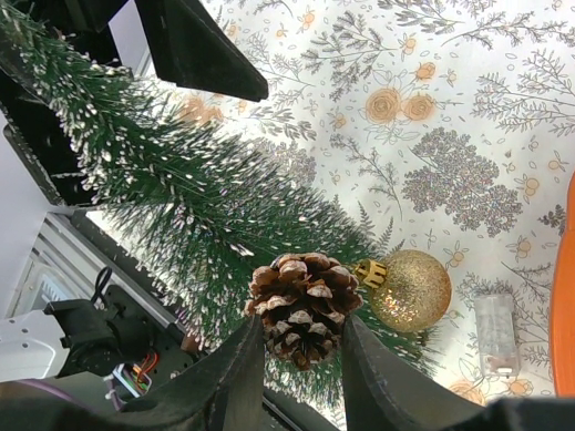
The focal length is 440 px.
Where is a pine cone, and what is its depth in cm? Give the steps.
Pixel: (305, 296)
Edge pixels: (272, 353), (325, 256)
Size in the image = √((325 - 272)² + (353 - 256)²) = 111 px
Physical size ≈ 3.6 cm
Distance = focal length × physical size / size in the image = 440 × 3.6 / 111 = 14.3 cm
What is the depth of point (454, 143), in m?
0.444
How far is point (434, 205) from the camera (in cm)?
45.0
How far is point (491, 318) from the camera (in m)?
0.409
